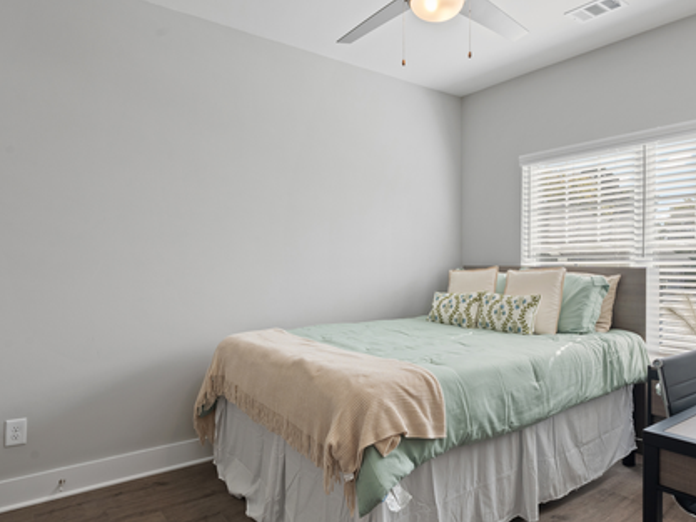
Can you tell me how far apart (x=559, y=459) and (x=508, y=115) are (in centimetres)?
285

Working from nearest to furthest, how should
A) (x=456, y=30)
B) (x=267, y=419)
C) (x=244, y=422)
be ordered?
(x=267, y=419)
(x=244, y=422)
(x=456, y=30)

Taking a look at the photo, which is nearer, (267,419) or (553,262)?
(267,419)

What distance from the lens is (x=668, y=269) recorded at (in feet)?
10.5

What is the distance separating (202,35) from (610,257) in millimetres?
3143

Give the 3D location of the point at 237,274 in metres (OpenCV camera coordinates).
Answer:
(-0.71, 0.09, 3.48)

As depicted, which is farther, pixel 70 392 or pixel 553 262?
pixel 553 262

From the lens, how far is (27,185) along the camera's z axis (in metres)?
2.86

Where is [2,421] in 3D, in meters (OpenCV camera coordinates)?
(-1.73, 0.81, 2.80)

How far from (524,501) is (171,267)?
2358 millimetres

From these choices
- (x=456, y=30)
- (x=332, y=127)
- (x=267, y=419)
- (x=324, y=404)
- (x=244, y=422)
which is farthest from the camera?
(x=332, y=127)

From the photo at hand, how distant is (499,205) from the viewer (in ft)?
14.4

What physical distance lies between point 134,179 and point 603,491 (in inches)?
124

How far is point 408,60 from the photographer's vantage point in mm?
3862

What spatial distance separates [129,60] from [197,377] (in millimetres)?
1930

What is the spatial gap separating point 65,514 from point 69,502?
14cm

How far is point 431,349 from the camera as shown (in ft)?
8.40

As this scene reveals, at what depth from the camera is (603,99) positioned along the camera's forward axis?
3.54 metres

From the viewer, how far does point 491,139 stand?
4432 mm

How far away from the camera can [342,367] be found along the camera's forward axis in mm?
2069

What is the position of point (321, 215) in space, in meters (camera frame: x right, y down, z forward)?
(-0.18, -0.33, 3.84)

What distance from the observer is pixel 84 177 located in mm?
3008
